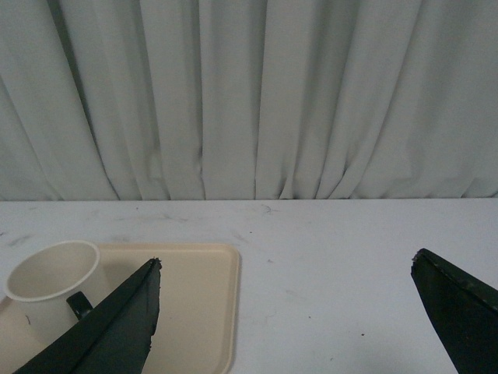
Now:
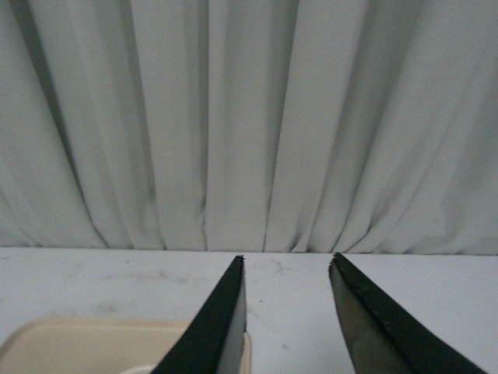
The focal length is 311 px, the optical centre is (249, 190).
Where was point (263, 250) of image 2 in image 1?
[254, 196]
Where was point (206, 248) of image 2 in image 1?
[204, 196]
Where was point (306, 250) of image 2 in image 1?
[293, 196]
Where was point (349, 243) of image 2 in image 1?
[329, 187]
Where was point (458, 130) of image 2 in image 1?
[410, 76]
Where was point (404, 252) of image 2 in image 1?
[379, 196]
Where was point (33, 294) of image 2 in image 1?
[58, 232]
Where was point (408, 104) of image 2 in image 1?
[364, 53]
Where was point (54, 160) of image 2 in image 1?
[74, 114]
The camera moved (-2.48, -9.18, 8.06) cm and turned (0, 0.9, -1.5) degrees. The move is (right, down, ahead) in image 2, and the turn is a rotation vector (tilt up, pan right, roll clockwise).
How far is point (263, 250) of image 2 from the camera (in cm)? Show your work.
Same point in image 1: (254, 196)
Lens distortion: small
Corrected for the turn = (254, 196) rotated by (0, -0.9, 1.5) degrees = (249, 196)
Disparity in y = 196 − 250 = -54 px
Pixels from centre = 196 − 190 = 6 px
Depth = (focal length × move down − pixels from centre × move ahead) ÷ disparity = (311 × (-9.18) − 6 × 8.06) ÷ (-54) = (-2854.98 − 48.36) ÷ (-54) = -2903.34 ÷ (-54) = 53.8 cm
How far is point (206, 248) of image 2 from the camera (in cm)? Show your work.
Same point in image 1: (204, 196)
Lens distortion: small
Corrected for the turn = (204, 196) rotated by (0, -0.9, 1.5) degrees = (199, 195)
Disparity in y = 195 − 248 = -53 px
Pixels from centre = 195 − 190 = 5 px
Depth = (focal length × move down − pixels from centre × move ahead) ÷ disparity = (311 × (-9.18) − 5 × 8.06) ÷ (-53) = (-2854.98 − 40.3) ÷ (-53) = -2895.28 ÷ (-53) = 54.6 cm
